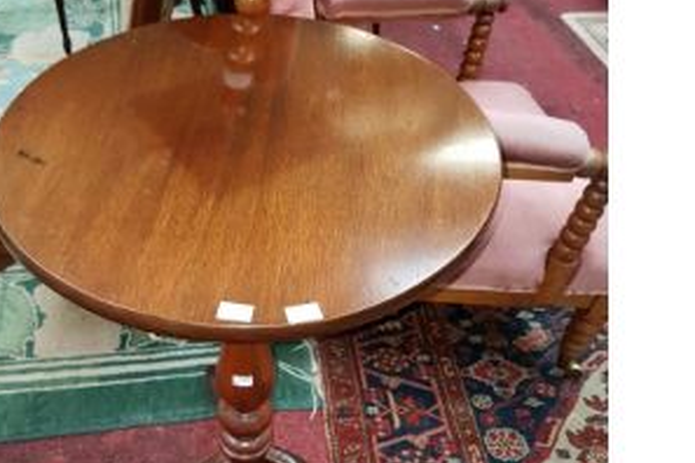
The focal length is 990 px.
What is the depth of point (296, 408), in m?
1.782
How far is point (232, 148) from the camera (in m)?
1.183
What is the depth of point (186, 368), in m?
1.839
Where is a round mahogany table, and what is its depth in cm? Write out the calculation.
Location: (242, 209)
Edge pixels: (22, 260), (494, 148)
Apparent size = sqrt((494 - 22)**2 + (260 - 148)**2) = 485 px
Actual size ~ 56.5 cm
Depth = focal length * actual size / apparent size = 990 * 56.5 / 485 = 115.3 cm
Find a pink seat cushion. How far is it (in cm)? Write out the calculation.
Location: (534, 242)
Edge pixels: (445, 286), (607, 216)
Apparent size = sqrt((607 - 445)**2 + (286 - 216)**2) = 176 px
Actual size ~ 28.6 cm
Depth = focal length * actual size / apparent size = 990 * 28.6 / 176 = 160.9 cm
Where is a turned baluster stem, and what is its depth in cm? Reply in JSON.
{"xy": [244, 405], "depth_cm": 138.8}
